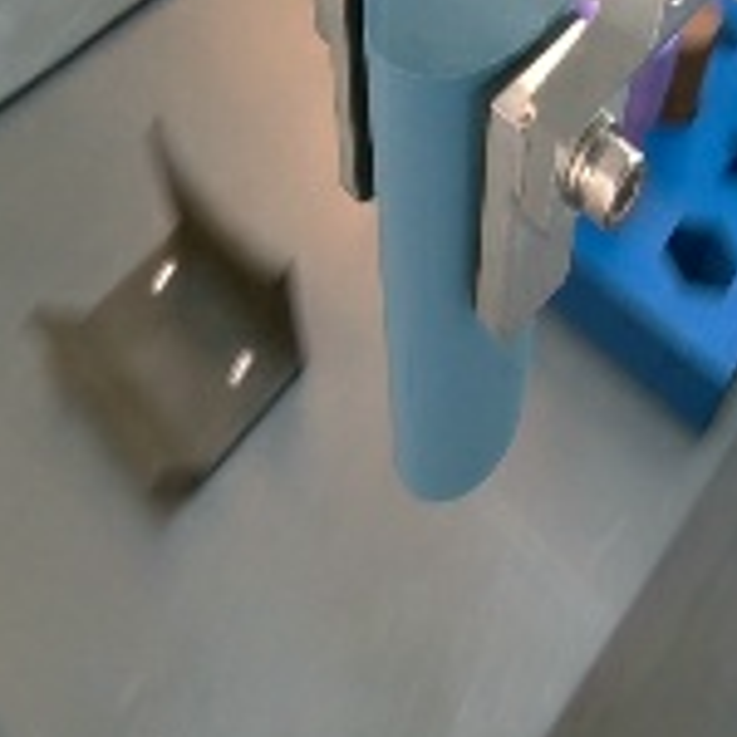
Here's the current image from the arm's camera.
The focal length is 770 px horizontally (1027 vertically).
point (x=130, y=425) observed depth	42.2cm
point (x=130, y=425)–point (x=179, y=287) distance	9.3cm
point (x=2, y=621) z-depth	41.5cm
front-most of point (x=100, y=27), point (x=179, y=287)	Point (x=179, y=287)
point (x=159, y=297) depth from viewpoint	48.9cm
